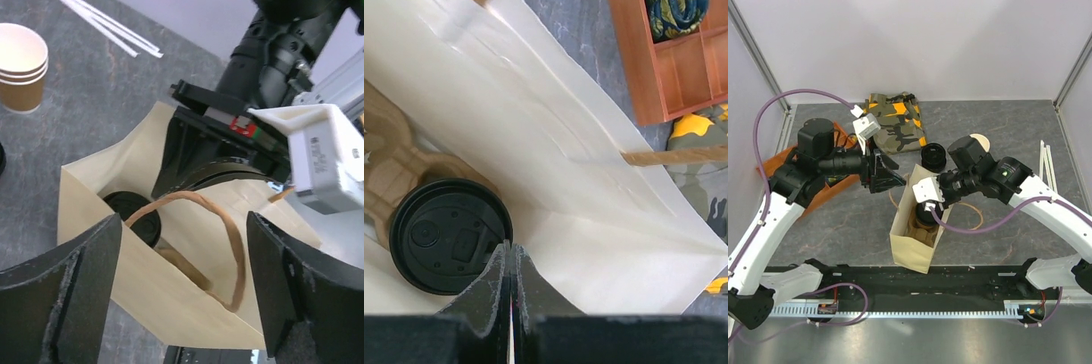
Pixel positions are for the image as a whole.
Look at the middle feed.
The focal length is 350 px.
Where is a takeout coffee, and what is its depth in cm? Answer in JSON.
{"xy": [447, 235], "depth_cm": 24.0}
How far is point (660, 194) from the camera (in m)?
0.138
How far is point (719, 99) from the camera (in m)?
0.455
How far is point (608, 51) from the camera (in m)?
0.435
